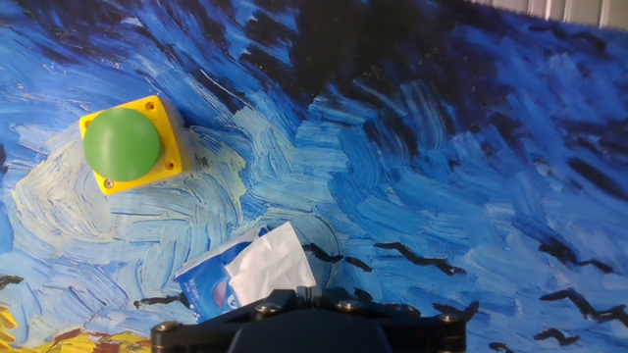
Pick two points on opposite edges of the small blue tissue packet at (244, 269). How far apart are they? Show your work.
Actual span: about 11.2 cm
Edges: (182, 290), (303, 251)
Span in pixels = sqrt((303 - 182)^2 + (290 - 251)^2) = 127 px
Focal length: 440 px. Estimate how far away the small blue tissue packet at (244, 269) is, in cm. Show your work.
Depth = focal length * actual span / span in pixels = 440 * 11.2 / 127 = 38.8 cm
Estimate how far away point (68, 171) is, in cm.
43.1
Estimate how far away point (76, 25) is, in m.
0.43
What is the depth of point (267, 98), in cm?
43.9
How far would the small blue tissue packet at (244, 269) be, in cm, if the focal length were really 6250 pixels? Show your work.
Depth = focal length * actual span / span in pixels = 6250 * 11.2 / 127 = 551.2 cm
